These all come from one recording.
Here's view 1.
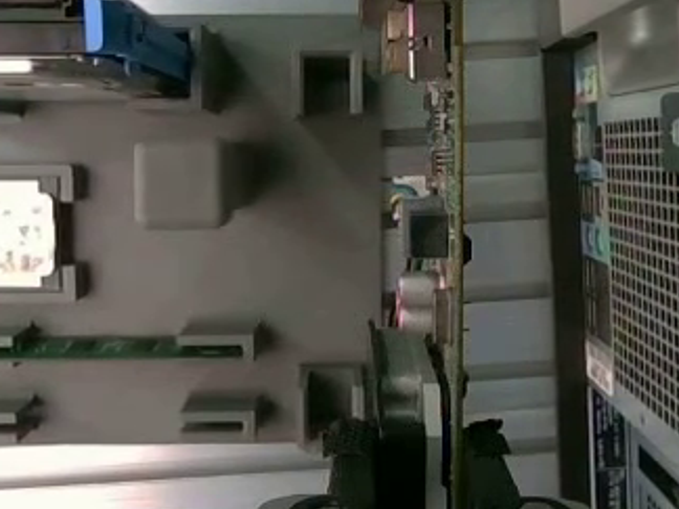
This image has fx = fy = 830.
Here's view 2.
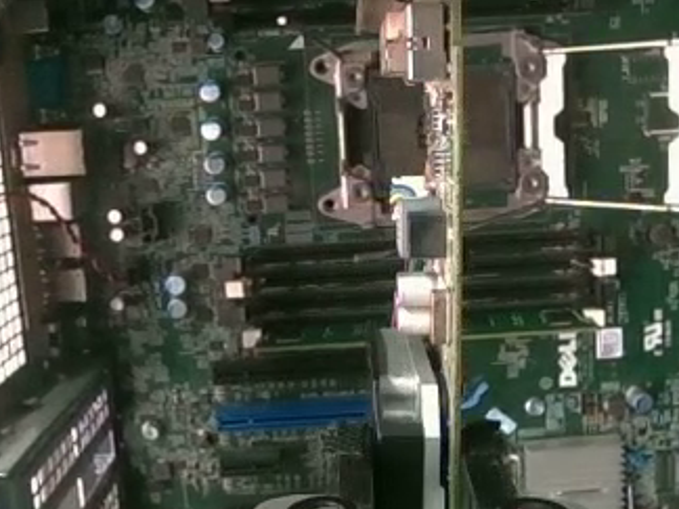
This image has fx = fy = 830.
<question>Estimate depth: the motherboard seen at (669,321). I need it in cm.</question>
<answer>about 34.8 cm</answer>
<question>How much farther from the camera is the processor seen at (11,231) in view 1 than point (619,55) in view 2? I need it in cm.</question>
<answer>6.0 cm</answer>
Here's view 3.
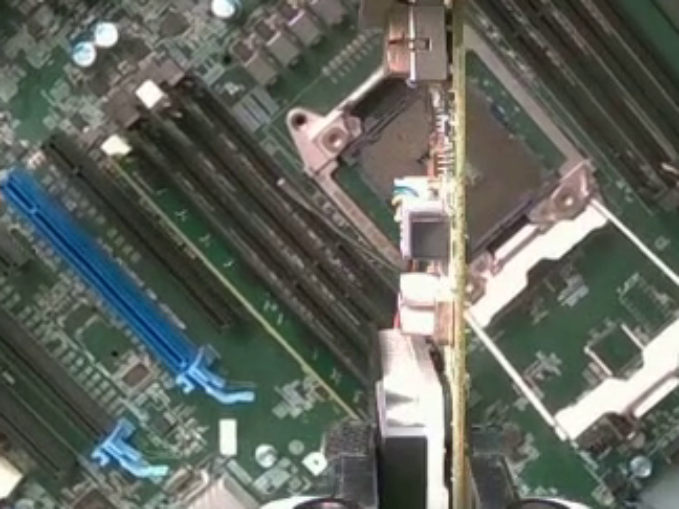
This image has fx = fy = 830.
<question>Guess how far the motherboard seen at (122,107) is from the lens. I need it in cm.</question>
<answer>about 27.0 cm</answer>
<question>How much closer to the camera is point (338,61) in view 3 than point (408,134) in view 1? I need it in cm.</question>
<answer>11.8 cm</answer>
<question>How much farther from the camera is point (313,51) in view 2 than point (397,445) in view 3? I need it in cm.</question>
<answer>18.9 cm</answer>
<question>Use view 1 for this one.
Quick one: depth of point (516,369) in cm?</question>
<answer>about 41.2 cm</answer>
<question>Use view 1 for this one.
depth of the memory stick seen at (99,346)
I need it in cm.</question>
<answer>about 39.4 cm</answer>
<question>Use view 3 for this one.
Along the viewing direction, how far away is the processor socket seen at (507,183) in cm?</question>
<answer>about 28.8 cm</answer>
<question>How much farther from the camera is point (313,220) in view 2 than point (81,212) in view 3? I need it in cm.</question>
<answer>4.9 cm</answer>
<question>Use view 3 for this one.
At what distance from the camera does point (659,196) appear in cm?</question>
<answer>about 27.4 cm</answer>
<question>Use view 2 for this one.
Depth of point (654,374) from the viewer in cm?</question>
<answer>about 35.3 cm</answer>
